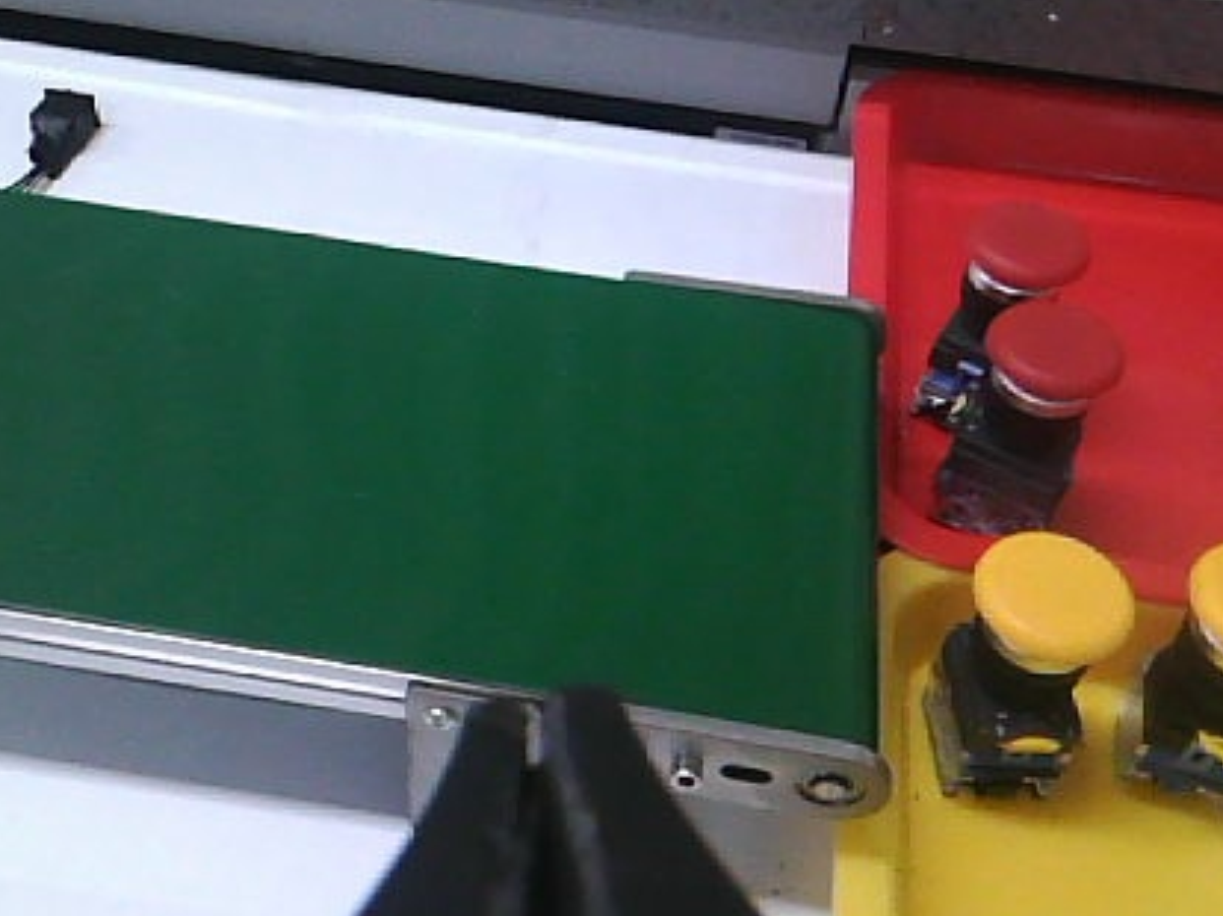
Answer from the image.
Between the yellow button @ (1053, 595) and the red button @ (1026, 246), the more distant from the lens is the red button.
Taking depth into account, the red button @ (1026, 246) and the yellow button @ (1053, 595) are 13.3 centimeters apart.
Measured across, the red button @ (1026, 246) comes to 3.4 centimeters.
